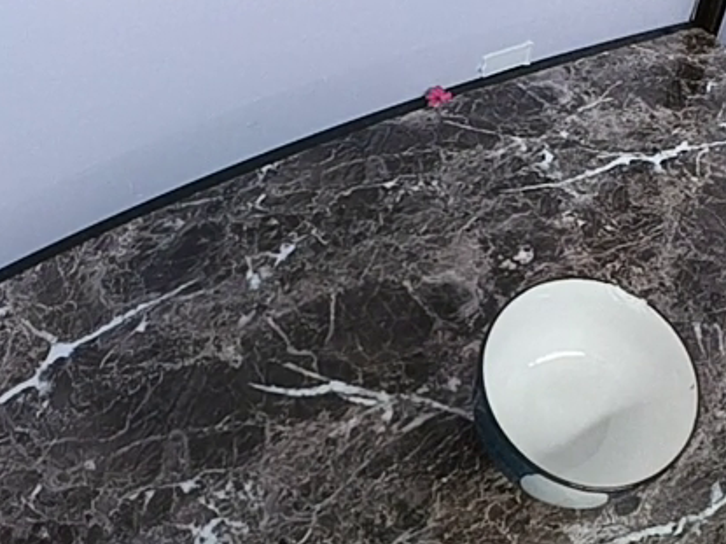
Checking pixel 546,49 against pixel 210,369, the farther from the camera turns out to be pixel 546,49.
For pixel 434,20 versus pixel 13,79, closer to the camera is pixel 13,79.
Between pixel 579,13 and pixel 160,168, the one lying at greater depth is pixel 579,13.
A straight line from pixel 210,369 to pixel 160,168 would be seven inches long.
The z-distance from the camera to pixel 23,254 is sixteen inches.
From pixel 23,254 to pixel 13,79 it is six inches.
